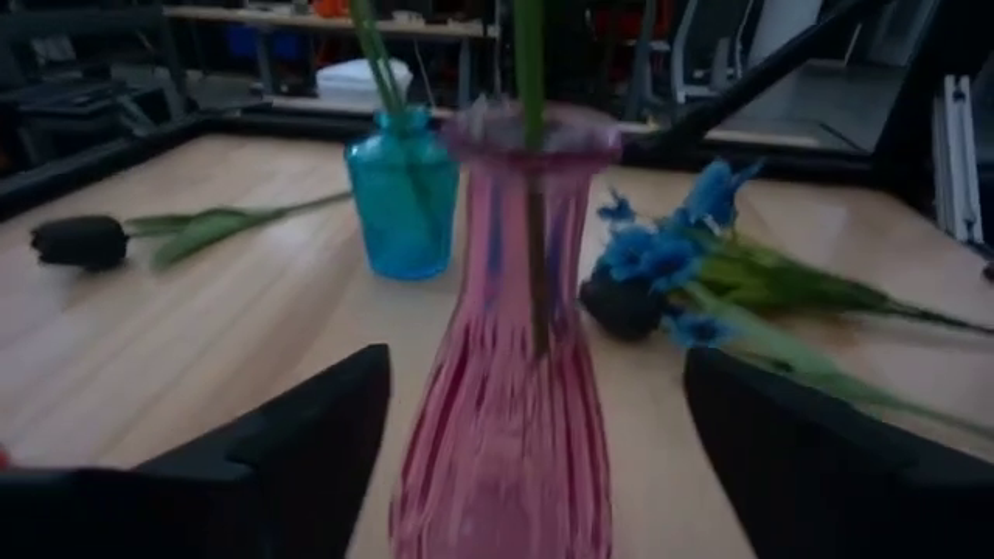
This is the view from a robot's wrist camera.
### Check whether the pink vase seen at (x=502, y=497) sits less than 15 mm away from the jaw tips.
no

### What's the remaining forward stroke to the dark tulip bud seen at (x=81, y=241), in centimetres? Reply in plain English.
The fingertips would come level with the dark tulip bud seen at (x=81, y=241) after a forward move of 19.2 cm.

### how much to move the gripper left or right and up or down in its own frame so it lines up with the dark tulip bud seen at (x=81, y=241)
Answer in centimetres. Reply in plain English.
To line the gripper up with the dark tulip bud seen at (x=81, y=241) in its own frame, it should move 26.2 cm left and 2.3 cm down.

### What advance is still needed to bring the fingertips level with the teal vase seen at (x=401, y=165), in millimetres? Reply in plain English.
The axial distance from the jaws to the teal vase seen at (x=401, y=165) is 193 mm.

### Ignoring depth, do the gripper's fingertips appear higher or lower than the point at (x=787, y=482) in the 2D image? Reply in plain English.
The gripper's fingertips are higher in the 2D image.

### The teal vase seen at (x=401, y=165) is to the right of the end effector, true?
no

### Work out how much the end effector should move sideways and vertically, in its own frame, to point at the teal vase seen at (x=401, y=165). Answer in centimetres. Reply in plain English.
To line the gripper up with the teal vase seen at (x=401, y=165) in its own frame, it should move 6.7 cm left and 2.1 cm up.

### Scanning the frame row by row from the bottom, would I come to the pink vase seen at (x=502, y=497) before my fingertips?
Yes.

